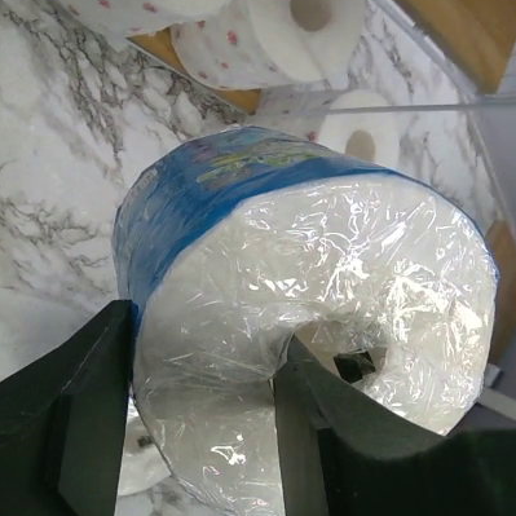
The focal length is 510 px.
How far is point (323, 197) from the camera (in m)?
0.13
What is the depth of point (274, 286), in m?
0.13
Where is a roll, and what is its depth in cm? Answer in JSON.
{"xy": [291, 30], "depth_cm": 36.2}
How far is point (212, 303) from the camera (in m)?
0.13
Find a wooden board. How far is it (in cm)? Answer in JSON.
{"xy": [158, 44], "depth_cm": 42.8}
